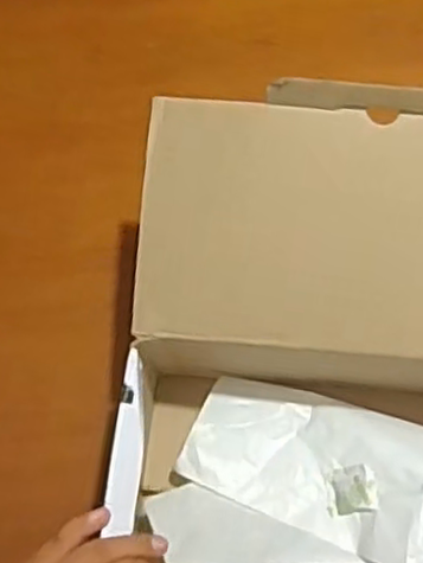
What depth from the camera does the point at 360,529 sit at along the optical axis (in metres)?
0.49

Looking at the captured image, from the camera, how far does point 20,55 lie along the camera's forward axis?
0.66m

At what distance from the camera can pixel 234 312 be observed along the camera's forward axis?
0.49 metres

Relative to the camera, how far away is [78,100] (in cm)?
65.1

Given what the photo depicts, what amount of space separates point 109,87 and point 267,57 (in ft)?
0.42

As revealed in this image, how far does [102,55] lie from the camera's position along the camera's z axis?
0.66m

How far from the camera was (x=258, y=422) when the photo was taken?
1.754 feet

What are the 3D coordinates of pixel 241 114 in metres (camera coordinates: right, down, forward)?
(0.018, -0.099, 0.472)

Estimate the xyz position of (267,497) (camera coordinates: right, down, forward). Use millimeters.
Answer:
(37, 140, 514)

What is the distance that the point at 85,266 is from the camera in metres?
0.60

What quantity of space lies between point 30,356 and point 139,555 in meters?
0.19

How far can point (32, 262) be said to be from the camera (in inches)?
24.01

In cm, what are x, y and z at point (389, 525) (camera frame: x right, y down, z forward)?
(11.1, 15.2, 48.5)

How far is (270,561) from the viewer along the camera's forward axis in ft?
1.62

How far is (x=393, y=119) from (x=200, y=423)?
233 millimetres

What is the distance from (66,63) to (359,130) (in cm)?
29.1
